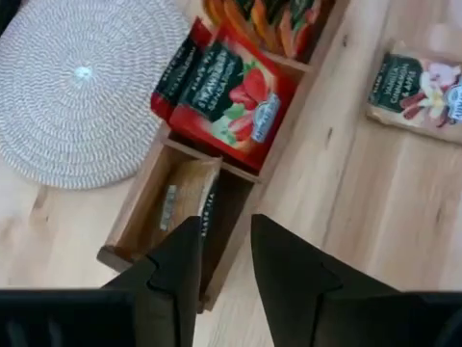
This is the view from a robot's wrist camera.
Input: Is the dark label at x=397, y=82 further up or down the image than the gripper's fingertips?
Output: The dark label at x=397, y=82 is further up in the image.
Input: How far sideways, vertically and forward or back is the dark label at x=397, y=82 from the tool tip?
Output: You'd move 132 mm to the right, 43 mm up and 137 mm forward.
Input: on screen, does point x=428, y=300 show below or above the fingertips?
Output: Point x=428, y=300 appears below the fingertips in the picture.
